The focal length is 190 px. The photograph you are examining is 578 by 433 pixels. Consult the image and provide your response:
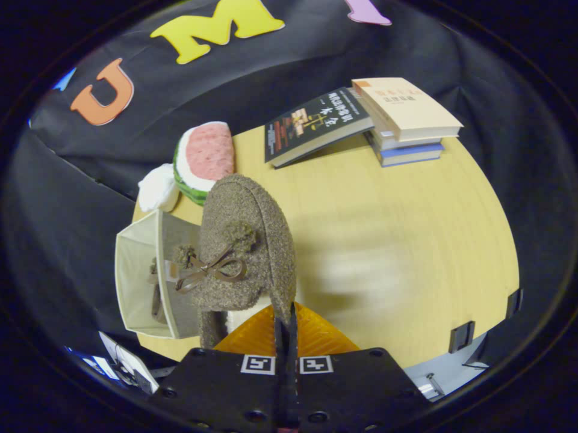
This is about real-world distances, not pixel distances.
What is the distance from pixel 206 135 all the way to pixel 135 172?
600mm

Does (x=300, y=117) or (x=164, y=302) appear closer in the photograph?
(x=164, y=302)

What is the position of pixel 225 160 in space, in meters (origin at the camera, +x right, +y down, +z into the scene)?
(-0.158, -0.158, 0.446)

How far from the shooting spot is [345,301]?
0.296 m

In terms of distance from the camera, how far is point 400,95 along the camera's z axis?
11.77 inches

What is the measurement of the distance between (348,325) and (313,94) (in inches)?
30.31

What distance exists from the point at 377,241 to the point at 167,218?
1.312 ft

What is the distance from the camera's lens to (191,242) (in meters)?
0.371

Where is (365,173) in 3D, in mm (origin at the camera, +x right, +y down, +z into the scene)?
(166, -109, 393)

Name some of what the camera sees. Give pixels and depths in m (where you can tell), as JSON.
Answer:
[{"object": "watermelon-slice plush", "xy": [205, 159], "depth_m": 0.407}, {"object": "wooden table", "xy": [385, 241], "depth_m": 0.319}, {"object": "brown fuzzy shoe", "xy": [244, 241]}, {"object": "dark book", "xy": [315, 122], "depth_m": 0.385}, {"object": "beige storage box", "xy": [137, 282], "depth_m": 0.332}]

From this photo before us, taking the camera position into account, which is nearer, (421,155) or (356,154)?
(421,155)

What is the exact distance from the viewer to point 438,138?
272 mm

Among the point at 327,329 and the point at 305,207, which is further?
the point at 305,207

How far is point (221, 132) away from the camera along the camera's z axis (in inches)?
19.12

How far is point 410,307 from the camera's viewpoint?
0.817 feet

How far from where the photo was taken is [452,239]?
0.881 feet

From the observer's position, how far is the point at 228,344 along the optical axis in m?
0.075

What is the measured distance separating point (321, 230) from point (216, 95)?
615mm
